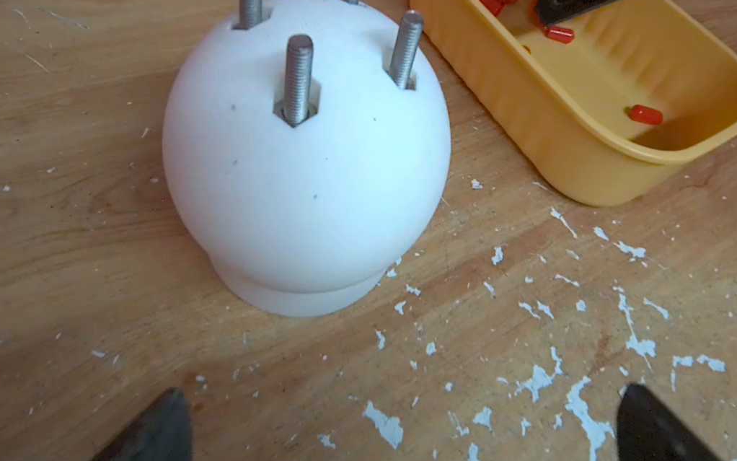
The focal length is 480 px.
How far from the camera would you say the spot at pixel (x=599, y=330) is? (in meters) about 0.259 metres
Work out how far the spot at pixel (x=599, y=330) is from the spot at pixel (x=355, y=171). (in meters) about 0.173 metres
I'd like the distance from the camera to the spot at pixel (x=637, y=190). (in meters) about 0.277 metres
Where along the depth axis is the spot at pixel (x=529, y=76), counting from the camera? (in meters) about 0.266 metres
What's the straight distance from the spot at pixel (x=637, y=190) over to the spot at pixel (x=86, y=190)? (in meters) about 0.298 metres
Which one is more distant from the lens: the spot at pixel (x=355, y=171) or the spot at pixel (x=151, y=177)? the spot at pixel (x=151, y=177)
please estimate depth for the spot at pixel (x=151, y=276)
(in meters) about 0.235 metres
